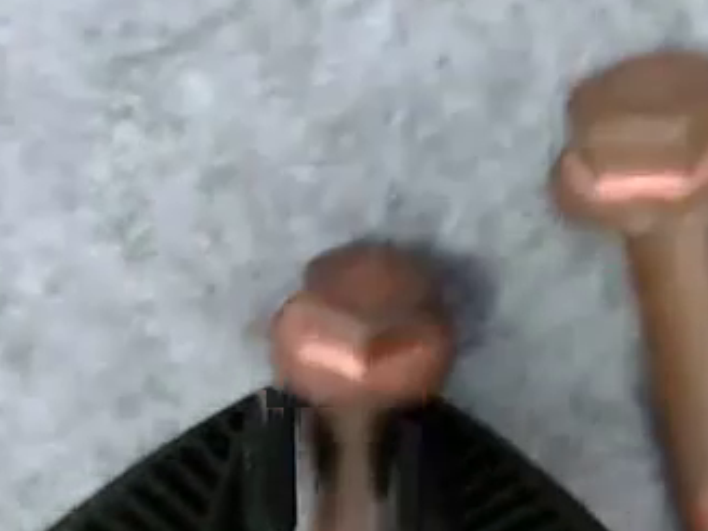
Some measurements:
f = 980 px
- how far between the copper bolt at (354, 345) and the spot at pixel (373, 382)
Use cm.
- 0.5 centimetres
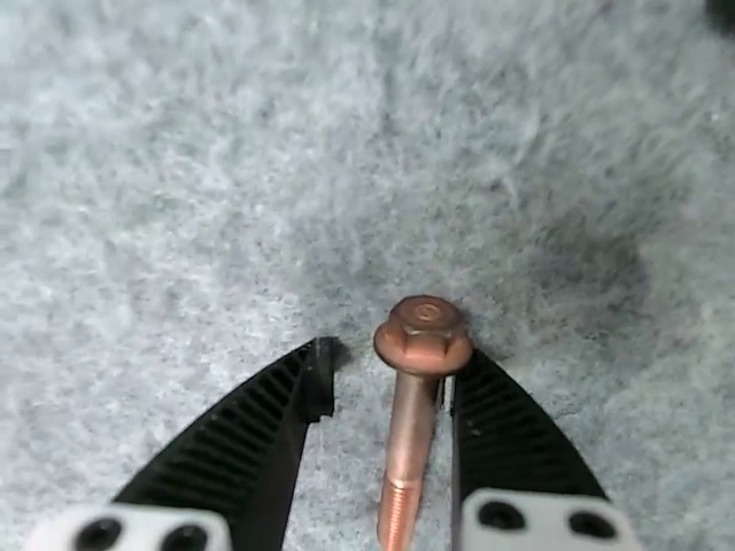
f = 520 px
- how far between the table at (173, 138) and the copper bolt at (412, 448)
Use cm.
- 8.3 centimetres
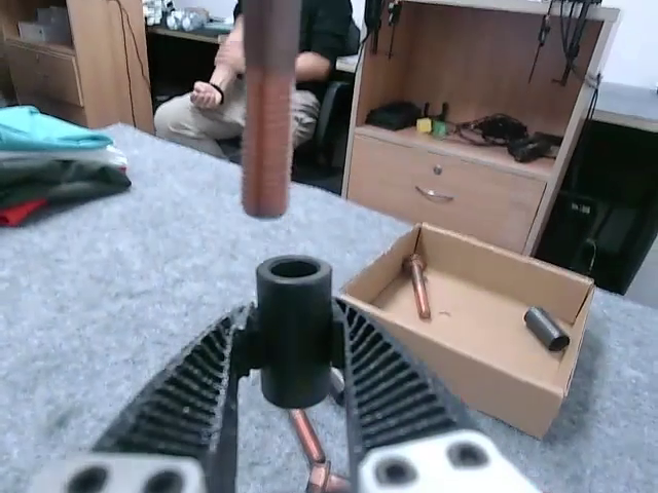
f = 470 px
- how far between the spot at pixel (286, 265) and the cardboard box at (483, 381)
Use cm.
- 21.0 centimetres
